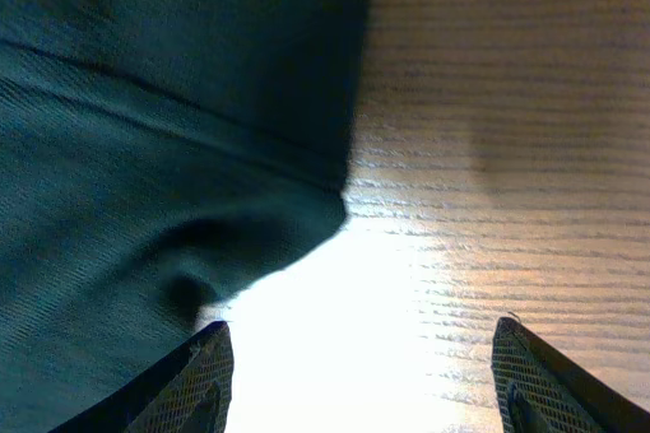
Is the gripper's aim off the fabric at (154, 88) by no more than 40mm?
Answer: no
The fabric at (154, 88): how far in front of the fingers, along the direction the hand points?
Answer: 5.1cm
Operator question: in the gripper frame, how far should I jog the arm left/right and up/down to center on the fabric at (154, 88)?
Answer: 6.0cm left, then 5.1cm up
